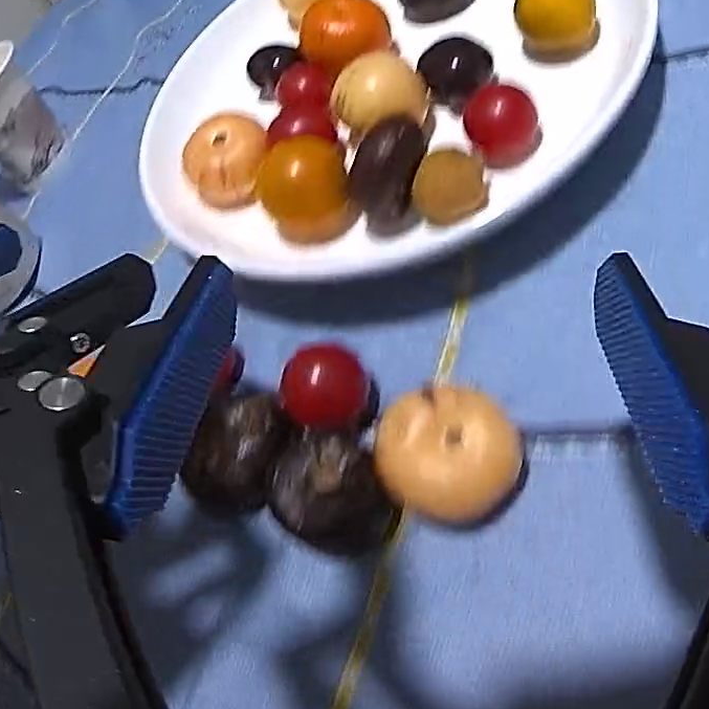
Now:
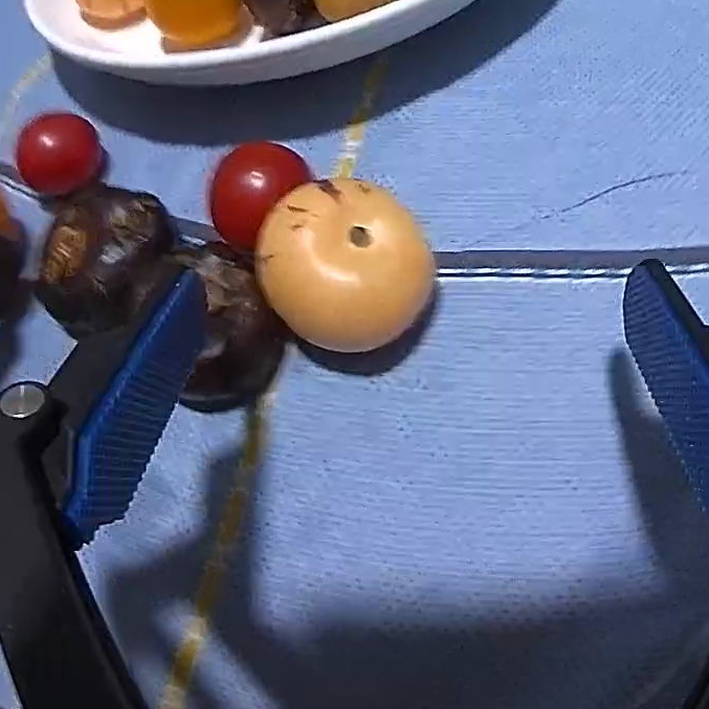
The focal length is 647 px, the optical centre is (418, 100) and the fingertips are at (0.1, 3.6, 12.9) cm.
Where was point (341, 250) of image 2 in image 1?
[443, 445]
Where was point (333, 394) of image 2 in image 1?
[441, 550]
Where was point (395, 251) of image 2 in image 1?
[489, 442]
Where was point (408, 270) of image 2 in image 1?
[501, 456]
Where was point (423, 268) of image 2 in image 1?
[514, 453]
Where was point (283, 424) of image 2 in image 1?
[401, 574]
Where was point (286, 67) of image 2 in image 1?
[392, 266]
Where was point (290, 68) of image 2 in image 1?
[396, 266]
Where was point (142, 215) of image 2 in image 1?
[267, 407]
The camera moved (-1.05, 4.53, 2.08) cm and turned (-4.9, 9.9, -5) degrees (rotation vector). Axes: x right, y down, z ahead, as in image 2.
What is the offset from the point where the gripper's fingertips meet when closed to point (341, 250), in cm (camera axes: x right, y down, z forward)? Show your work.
Same point in image 1: (443, 445)
Lens distortion: too large to triangulate
Estimated depth ≈ 13.7 cm
Right of the camera = (x − centre x) × depth ÷ focal length = (341 − 418) × 13.7 ÷ 647 = -1.6 cm
Down from the camera = (y − centre y) × depth ÷ focal length = (250 − 100) × 13.7 ÷ 647 = 3.2 cm
Offset = (right, down, depth) − fingertips = (-1.6, 3.2, 13.7) − (0.1, 3.6, 12.9) = (-1.7, -0.4, 0.8) cm
Is that point where the fingertips would close? maybe
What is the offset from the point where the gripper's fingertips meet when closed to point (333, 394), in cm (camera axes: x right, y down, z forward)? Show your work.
Same point in image 1: (441, 550)
Lens distortion: too large to triangulate
Estimated depth ≈ 14.4 cm
Right of the camera ≈ -2.0 cm
Down from the camera ≈ 7.1 cm
Offset = (right, down, depth) − fingertips = (-2.0, 7.1, 14.4) − (0.1, 3.6, 12.9) = (-2.1, 3.5, 1.5) cm
Is that point where the fingertips would close? no
